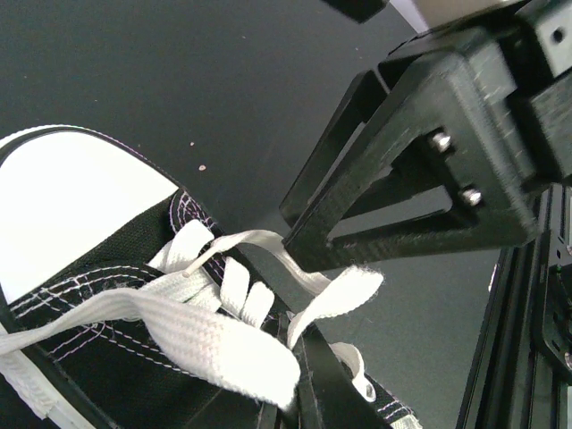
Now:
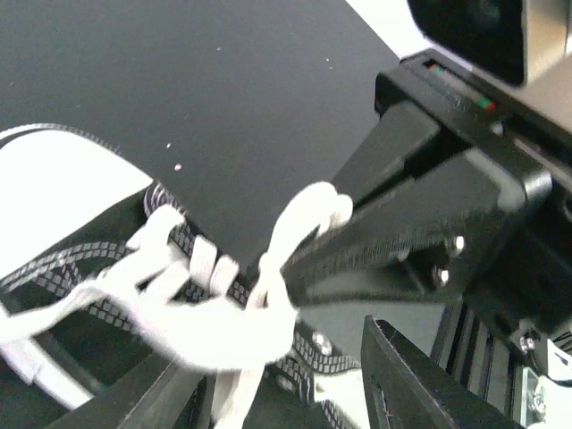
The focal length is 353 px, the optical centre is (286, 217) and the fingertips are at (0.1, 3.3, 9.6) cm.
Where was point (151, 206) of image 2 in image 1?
[177, 218]
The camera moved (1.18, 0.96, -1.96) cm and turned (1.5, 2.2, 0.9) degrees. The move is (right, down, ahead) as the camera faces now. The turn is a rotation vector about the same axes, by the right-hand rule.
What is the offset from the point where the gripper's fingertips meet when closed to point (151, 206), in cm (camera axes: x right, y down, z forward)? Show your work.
Same point in image 1: (177, 218)
Lens distortion: small
Corrected for the turn = (177, 218) rotated by (-1.5, -2.2, -0.9) degrees = (162, 229)
Shift in y = 229 − 206 = 23 px
Pixels from centre = 229 − 217 = 12 px
Depth = (focal length × move down − pixels from centre × move ahead) / shift = (353 × 0.96 − 12 × (-1.96)) / 23 = (338.88 − (-23.52)) / 23 = 362.4 / 23 = 15.8 cm
Right of the camera = (x − centre x) × depth / focal length = (151 − 286) × 15.8 / 353 = -6.0 cm
Down from the camera = (y − centre y) × depth / focal length = (206 − 217) × 15.8 / 353 = -0.5 cm
Offset = (right, down, depth) − fingertips = (-6.0, -0.5, 15.8) − (0.1, 3.3, 9.6) = (-6.1, -3.8, 6.2) cm
Between the fingers? no
